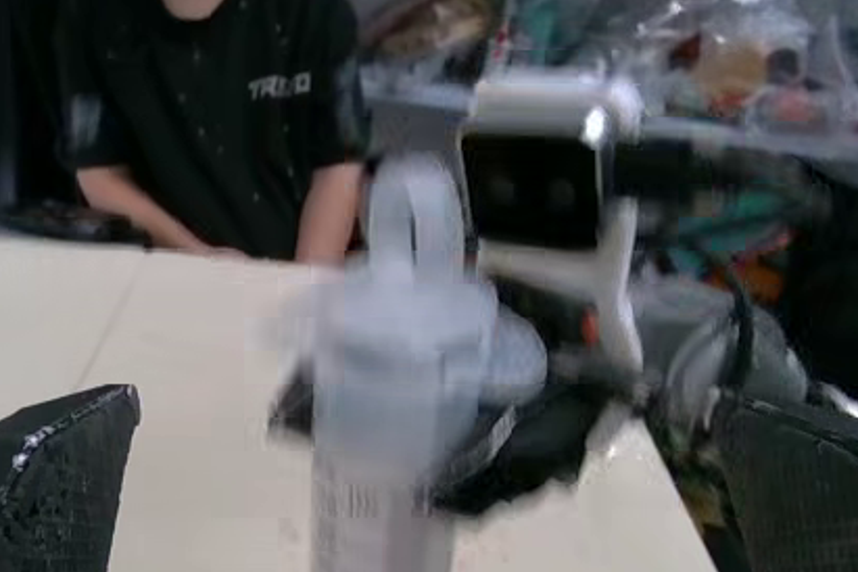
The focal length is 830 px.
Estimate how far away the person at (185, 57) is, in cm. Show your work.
True size ≈ 38.9 cm
Opposite edges: (55, 57), (351, 57)
Apparent size = 351 - 55 = 296 px
Distance = focal length · true size / apparent size = 830 · 38.9 / 296 = 109.1 cm
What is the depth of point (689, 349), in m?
0.305
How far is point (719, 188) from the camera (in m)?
0.205
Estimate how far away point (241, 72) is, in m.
1.058
